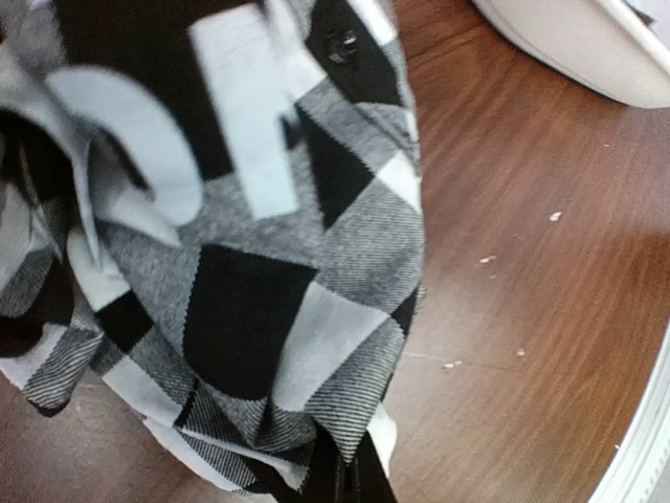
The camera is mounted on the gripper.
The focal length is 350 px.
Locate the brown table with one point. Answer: (523, 315)
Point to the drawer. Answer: I can't find the drawer in this picture.
